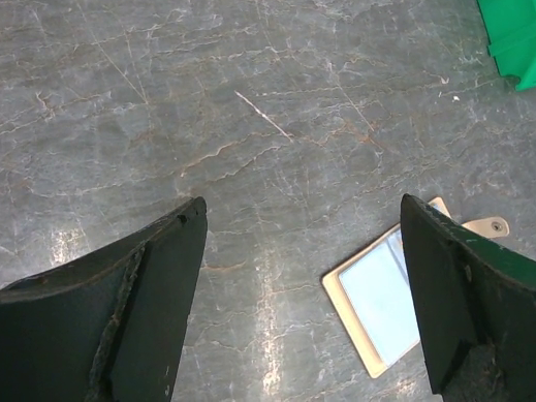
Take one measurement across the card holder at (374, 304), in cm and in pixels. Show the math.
Real size ≈ 10.4 cm
Opposite edges: (359, 252), (410, 349)
Size in pixels = √((410 − 359)² + (349 − 252)²) = 110 px
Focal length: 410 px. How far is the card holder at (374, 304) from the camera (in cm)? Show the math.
Distance from the camera = focal length × real size ÷ size in pixels = 410 × 10.4 ÷ 110 = 38.8 cm
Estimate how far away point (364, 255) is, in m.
0.377
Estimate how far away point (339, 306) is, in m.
0.360
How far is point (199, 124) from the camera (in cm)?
34.4
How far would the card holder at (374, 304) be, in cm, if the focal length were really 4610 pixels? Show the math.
Distance from the camera = focal length × real size ÷ size in pixels = 4610 × 10.4 ÷ 110 = 435.9 cm
